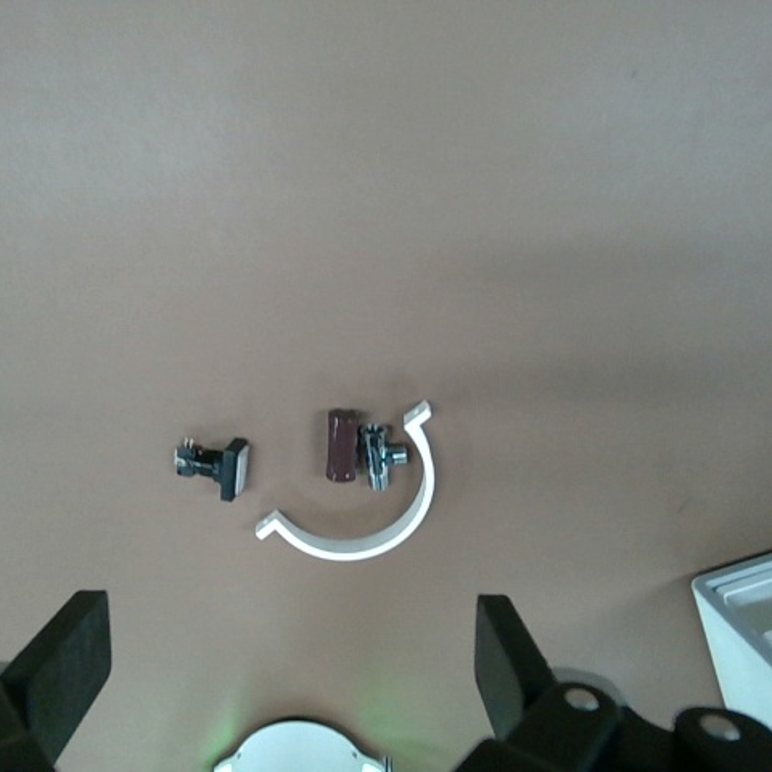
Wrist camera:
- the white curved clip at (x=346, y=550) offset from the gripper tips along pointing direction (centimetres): 41
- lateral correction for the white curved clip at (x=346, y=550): right
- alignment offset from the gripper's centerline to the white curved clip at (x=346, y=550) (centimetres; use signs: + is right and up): [2, -12]
